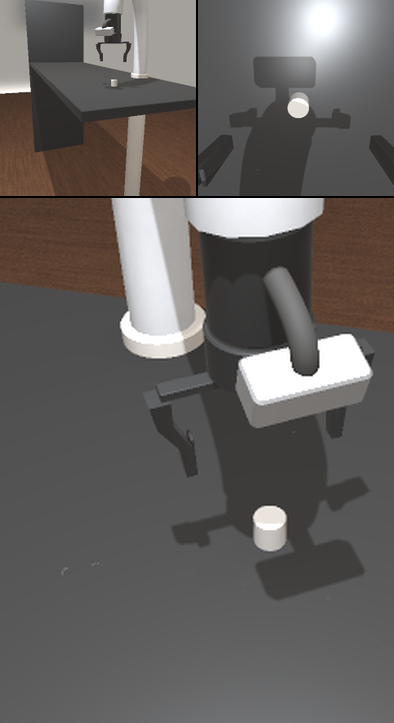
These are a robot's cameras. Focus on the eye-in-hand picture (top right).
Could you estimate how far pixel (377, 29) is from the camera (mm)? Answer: About 165mm.
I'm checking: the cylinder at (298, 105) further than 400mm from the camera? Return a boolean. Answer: False
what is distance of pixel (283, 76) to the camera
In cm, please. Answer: About 18.9cm.
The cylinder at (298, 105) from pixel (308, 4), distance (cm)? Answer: About 10.7cm.
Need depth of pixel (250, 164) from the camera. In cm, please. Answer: About 23.5cm.
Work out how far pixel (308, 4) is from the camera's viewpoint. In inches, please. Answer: About 6.4in.
